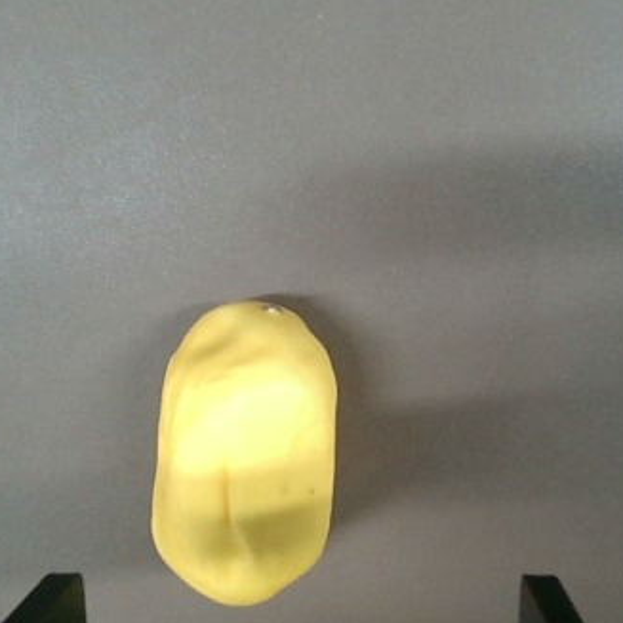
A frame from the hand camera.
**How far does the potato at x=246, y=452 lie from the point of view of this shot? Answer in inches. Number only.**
7.7

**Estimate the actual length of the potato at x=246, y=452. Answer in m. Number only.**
0.084

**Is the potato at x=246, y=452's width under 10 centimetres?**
Yes.

